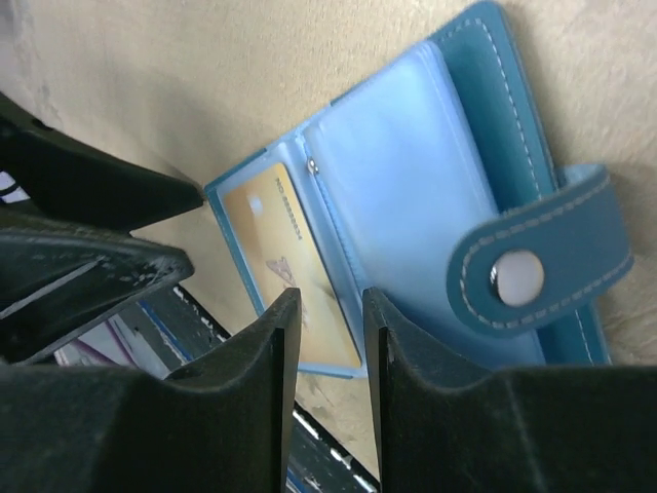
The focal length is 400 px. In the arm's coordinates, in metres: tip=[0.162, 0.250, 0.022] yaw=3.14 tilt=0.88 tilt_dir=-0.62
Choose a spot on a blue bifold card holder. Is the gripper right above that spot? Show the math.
Blue bifold card holder: pixel (421, 190)
Going straight down, the gripper lands at: (337, 291)
Error right in the image ≈ 0.035 m
Error up in the image ≈ 0.046 m
Image right, in the arm's axes = (cos(yaw), sin(yaw)) = (cos(3.14), sin(3.14)) = (-1.000, 0.002)
Image up, in the arm's axes = (-sin(yaw), cos(yaw)) = (-0.002, -1.000)
Move = error right · image right + error up · image up = 0.035 · (-1.000, 0.002) + 0.046 · (-0.002, -1.000) = (-0.035, -0.046) m
Target = tip + move = (0.162, 0.250) + (-0.035, -0.046) = (0.127, 0.204) m
Length of the move = √((-0.035)² + (-0.046)²) = 0.058 m
Lined up (within 0.02 m)? 0.058 ≥ 0.02, so no
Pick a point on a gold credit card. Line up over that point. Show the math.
Gold credit card: pixel (263, 207)
Going straight down, the gripper lands at: (337, 291)
Error right in the image ≈ -0.041 m
Error up in the image ≈ 0.024 m
Image right, in the arm's axes = (cos(yaw), sin(yaw)) = (cos(3.14), sin(3.14)) = (-1.000, 0.002)
Image up, in the arm's axes = (-sin(yaw), cos(yaw)) = (-0.002, -1.000)
Move = error right · image right + error up · image up = -0.041 · (-1.000, 0.002) + 0.024 · (-0.002, -1.000) = (0.041, -0.024) m
Target = tip + move = (0.162, 0.250) + (0.041, -0.024) = (0.203, 0.226) m
Length of the move = √(0.041² + (-0.024)²) = 0.048 m
Lined up before moving (within 0.02 m)? 0.048 ≥ 0.02, so no
